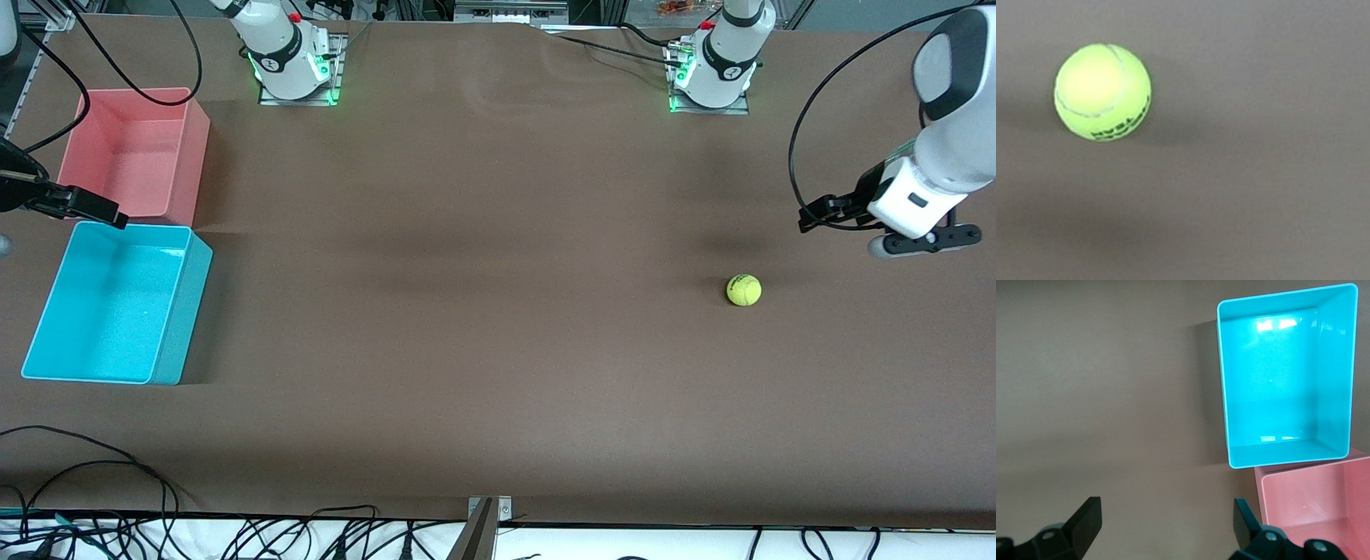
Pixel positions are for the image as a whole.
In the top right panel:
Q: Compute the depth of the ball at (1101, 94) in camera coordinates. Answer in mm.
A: 402 millimetres
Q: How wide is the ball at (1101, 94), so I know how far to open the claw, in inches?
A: 2.6 inches
